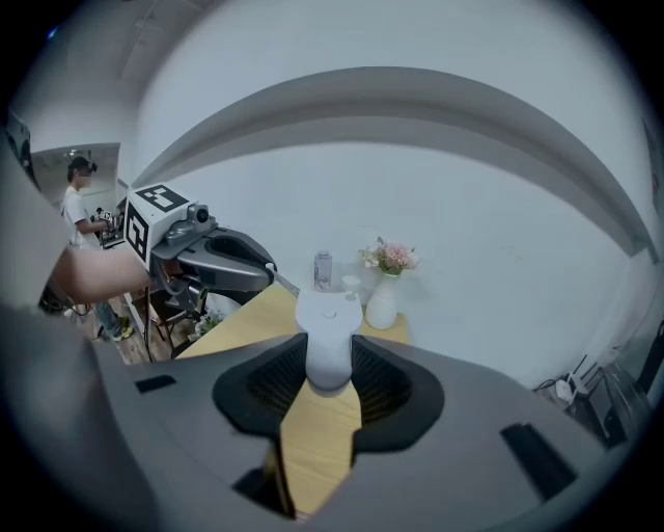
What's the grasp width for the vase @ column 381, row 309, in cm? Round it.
8 cm.
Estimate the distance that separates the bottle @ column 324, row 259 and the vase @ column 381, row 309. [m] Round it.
0.24 m.
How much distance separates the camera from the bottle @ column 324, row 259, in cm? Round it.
51 cm.
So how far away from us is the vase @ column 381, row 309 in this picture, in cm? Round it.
47 cm.
